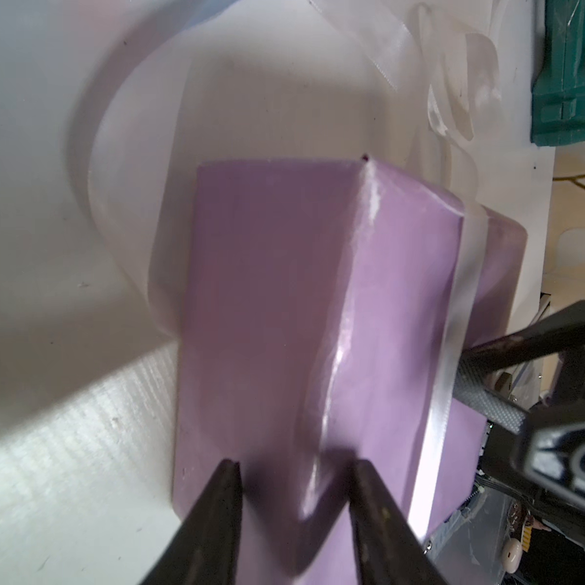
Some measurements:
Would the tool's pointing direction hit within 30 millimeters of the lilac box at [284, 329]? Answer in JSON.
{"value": false}
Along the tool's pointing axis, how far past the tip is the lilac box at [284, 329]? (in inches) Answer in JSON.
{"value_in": 0.4}
